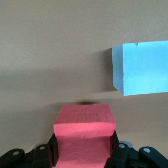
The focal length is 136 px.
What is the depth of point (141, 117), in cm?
22.9
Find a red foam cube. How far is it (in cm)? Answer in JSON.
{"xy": [84, 134], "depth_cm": 12.9}
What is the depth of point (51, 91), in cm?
20.7
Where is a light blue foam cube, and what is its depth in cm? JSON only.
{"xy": [144, 68], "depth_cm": 15.4}
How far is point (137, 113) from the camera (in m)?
0.227
